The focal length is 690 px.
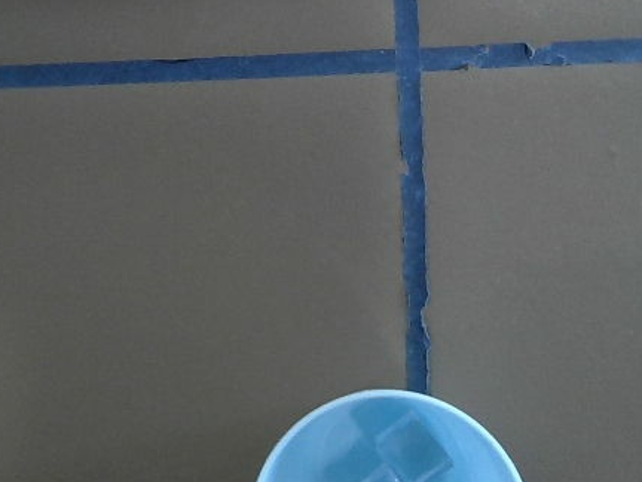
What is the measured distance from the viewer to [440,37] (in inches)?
11.04

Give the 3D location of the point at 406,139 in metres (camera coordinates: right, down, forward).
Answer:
(0.034, -0.041, 0.278)

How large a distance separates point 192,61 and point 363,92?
0.072 metres

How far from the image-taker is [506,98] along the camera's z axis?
277 mm

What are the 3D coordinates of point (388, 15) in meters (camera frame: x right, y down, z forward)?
(0.028, -0.092, 0.282)

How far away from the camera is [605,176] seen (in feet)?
0.896

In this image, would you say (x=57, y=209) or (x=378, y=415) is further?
(x=57, y=209)

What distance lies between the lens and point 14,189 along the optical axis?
28.3 cm

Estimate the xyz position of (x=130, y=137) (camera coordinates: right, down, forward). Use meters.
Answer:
(-0.079, -0.043, 0.283)

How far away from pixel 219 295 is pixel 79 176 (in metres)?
0.076

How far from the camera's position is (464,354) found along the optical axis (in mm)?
269

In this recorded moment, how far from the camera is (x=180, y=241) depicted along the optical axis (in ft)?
0.912

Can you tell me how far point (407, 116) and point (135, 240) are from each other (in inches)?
4.77

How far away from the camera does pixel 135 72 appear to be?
28.5 centimetres

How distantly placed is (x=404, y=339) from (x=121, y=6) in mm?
181

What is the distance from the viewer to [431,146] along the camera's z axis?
0.909 ft

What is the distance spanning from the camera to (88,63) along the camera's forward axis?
0.286m

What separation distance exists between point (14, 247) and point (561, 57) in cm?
23.5

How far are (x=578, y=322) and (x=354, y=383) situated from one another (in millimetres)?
91
